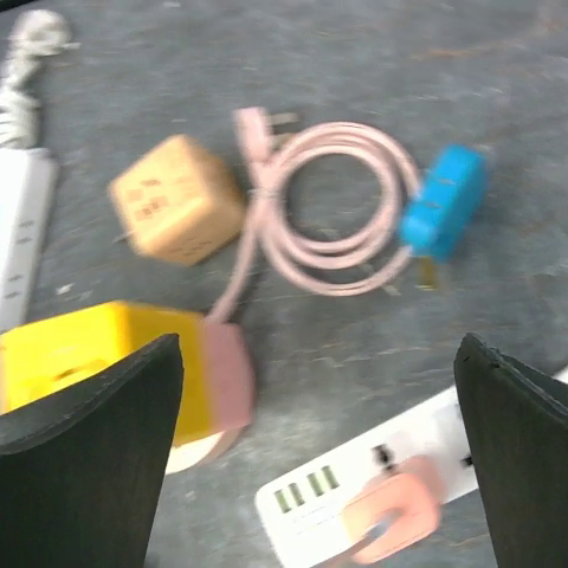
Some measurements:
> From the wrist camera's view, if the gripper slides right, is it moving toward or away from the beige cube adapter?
away from
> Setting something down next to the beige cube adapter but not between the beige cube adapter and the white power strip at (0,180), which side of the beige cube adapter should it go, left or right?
right
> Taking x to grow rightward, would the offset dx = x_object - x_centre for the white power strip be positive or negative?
negative
